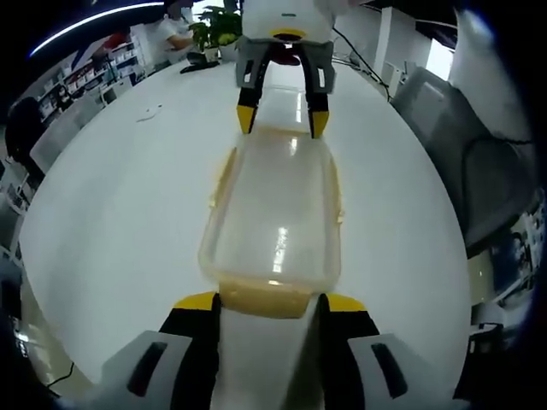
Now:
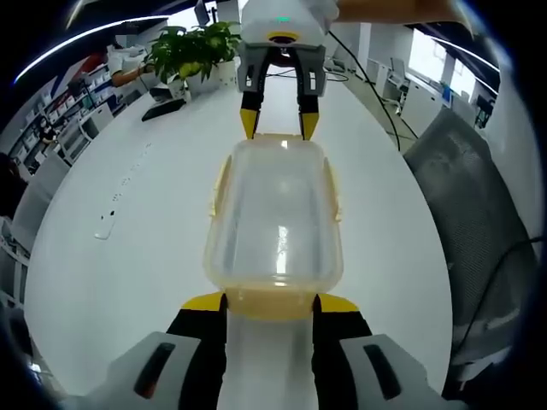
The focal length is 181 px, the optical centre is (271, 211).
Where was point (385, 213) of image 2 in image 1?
[368, 114]
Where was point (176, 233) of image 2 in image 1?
[218, 105]
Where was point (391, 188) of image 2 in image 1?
[374, 108]
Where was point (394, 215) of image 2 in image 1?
[376, 117]
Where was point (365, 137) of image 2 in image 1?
[359, 88]
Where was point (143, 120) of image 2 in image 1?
[181, 73]
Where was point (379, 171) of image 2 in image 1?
[366, 101]
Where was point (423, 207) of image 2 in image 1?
[402, 124]
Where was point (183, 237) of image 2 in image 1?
[224, 106]
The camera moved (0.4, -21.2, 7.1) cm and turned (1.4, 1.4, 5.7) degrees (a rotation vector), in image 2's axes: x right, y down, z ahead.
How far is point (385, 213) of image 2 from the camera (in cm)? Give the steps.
Same point in image 1: (368, 114)
Lens distortion: too large to triangulate
Depth ≈ 23.0 cm
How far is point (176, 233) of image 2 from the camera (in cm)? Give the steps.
Same point in image 1: (218, 105)
Lens distortion: too large to triangulate
Depth ≈ 22.2 cm
